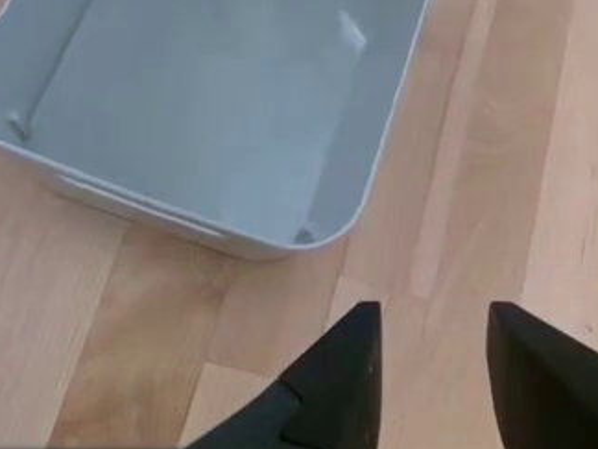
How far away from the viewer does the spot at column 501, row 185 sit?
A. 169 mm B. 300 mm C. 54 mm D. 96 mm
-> B
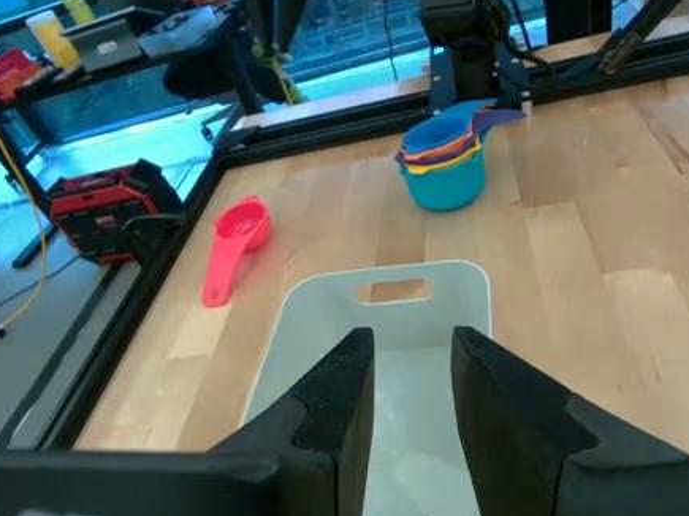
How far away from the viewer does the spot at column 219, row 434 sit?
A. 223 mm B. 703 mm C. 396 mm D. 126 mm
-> C
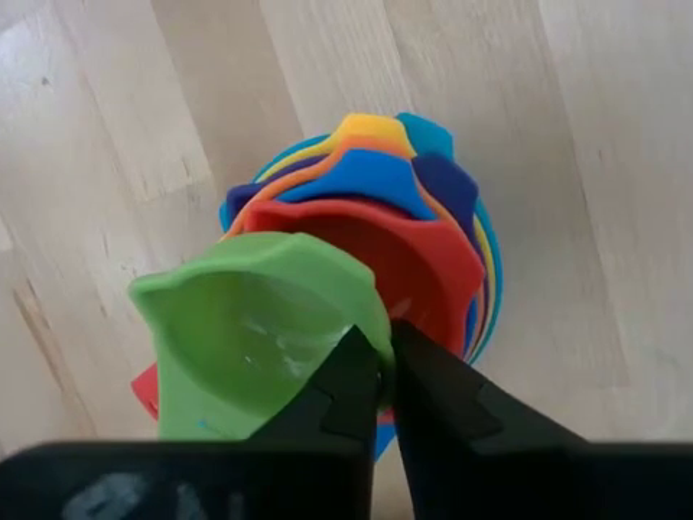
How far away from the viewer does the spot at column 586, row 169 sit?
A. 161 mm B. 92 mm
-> A
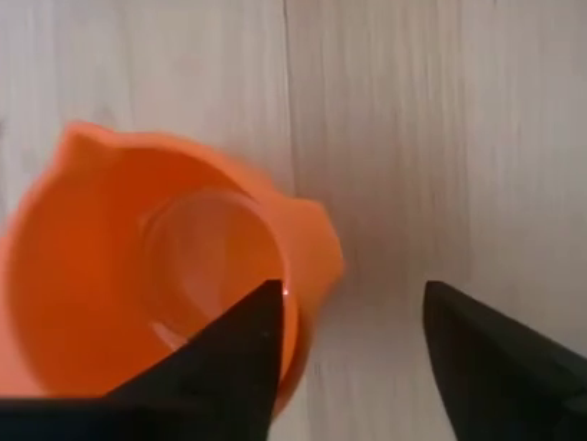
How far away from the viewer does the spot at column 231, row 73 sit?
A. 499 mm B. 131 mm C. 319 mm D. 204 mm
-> B
